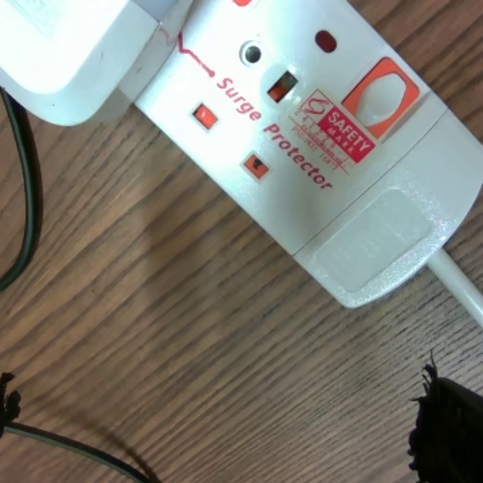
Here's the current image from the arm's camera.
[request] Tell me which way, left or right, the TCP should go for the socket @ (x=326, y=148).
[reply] right
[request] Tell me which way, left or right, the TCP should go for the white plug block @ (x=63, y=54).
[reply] left
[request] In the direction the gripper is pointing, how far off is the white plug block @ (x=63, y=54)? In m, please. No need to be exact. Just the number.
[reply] 0.04
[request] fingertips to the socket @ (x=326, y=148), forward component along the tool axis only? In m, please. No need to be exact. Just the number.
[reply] 0.06
